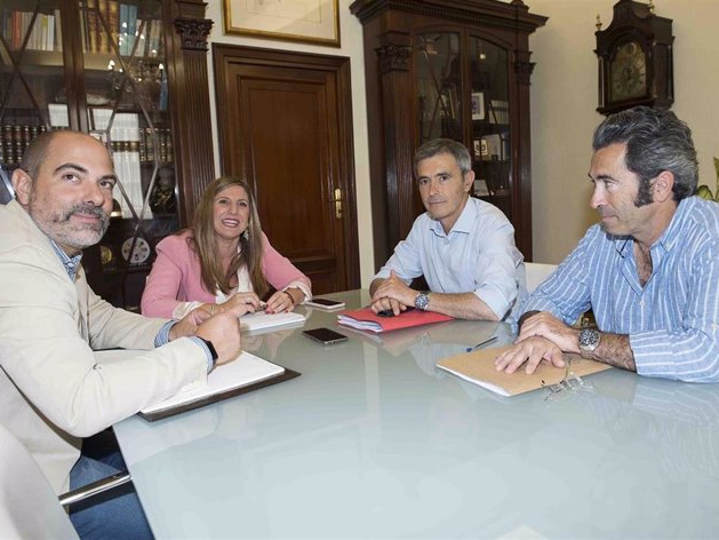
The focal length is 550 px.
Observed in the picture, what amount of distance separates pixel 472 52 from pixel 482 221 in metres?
2.27

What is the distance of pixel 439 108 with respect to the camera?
3.81 meters

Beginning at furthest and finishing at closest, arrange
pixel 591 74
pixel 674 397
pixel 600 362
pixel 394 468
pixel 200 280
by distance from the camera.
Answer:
pixel 591 74
pixel 200 280
pixel 600 362
pixel 674 397
pixel 394 468

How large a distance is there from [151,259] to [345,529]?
2888mm

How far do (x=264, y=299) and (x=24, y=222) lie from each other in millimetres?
1416

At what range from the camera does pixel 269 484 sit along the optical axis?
739mm

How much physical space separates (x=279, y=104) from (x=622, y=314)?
2.72 meters

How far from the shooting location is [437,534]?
62 cm

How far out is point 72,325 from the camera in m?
1.01

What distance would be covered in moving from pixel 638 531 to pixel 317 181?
333 cm

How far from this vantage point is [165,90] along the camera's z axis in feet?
10.4

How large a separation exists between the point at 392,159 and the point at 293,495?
3099mm

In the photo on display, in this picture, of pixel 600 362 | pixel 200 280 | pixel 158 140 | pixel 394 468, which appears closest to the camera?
pixel 394 468

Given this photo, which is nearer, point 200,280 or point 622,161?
point 622,161

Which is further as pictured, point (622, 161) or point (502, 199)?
point (502, 199)

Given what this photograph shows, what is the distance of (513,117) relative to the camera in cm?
411

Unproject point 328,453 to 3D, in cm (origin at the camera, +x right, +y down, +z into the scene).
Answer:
(-5, 27, 82)

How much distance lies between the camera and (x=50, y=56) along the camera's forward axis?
9.45 feet

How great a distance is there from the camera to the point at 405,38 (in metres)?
3.54

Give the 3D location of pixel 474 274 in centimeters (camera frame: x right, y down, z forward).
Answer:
(45, 2, 212)

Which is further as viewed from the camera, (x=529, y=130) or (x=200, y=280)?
(x=529, y=130)

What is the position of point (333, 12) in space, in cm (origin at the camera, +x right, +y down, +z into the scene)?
(-17, -172, 365)

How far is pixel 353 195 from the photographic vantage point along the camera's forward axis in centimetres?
383
